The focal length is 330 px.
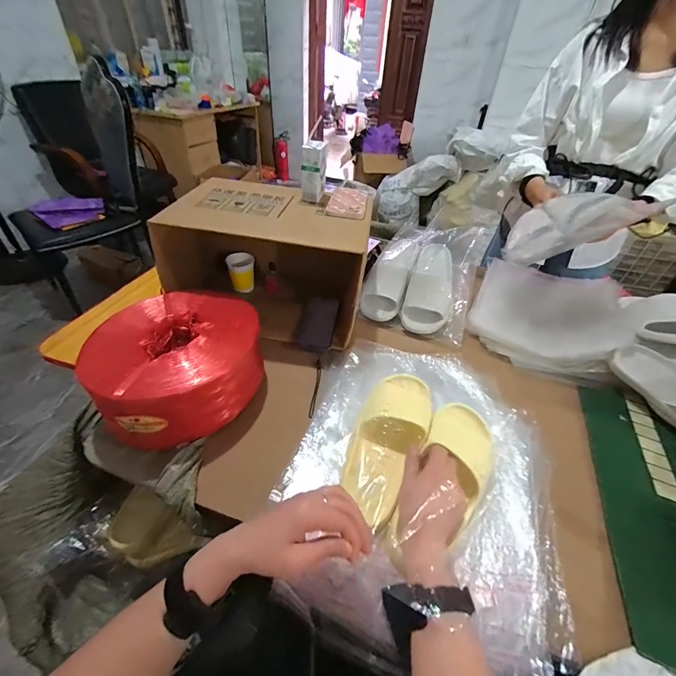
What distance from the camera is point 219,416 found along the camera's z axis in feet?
1.845

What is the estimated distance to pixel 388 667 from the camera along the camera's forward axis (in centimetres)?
37.7

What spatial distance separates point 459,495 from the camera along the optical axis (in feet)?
1.426

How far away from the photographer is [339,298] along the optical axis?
32.00 inches

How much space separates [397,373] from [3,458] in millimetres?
1493

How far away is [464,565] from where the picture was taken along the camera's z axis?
43.9 centimetres

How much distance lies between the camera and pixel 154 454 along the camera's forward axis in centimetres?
52.3

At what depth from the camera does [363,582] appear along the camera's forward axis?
1.393 feet

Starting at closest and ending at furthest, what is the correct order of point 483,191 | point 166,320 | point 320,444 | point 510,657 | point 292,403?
point 510,657
point 320,444
point 166,320
point 292,403
point 483,191

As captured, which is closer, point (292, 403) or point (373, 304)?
point (292, 403)

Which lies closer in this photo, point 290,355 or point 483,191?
point 290,355

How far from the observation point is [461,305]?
0.818 m

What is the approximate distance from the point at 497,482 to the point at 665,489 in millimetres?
288

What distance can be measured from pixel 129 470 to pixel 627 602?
0.717 meters

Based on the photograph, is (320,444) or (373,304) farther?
(373,304)

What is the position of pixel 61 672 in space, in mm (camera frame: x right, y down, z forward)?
(-249, 302, 302)

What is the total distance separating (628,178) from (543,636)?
1107mm

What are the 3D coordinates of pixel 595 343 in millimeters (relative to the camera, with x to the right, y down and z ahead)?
(561, 12, 728)

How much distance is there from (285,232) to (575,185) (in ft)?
2.865

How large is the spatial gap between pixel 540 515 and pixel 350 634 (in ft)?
1.052

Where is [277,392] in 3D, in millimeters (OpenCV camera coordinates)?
(-129, 117, 713)

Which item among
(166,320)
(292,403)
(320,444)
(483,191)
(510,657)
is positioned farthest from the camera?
(483,191)

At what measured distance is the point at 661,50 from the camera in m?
0.823
